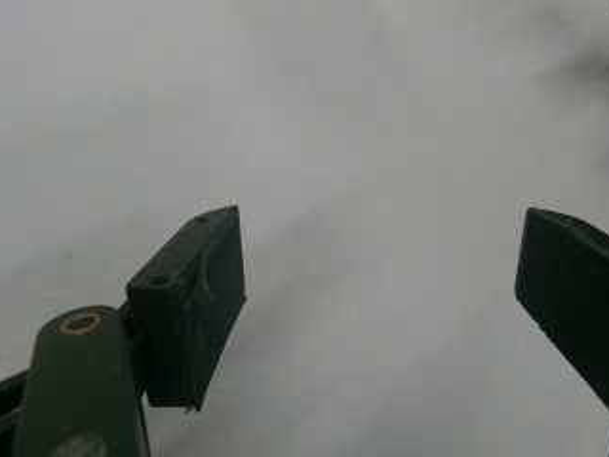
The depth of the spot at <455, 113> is 0.231 m.
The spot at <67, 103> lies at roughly 0.159 m from the camera.
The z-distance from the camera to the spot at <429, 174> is 0.201 m.
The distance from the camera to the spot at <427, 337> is 0.158 m.
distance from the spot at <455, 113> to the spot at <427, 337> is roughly 0.137 m
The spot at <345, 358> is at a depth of 0.145 m.
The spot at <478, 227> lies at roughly 0.195 m from the camera.
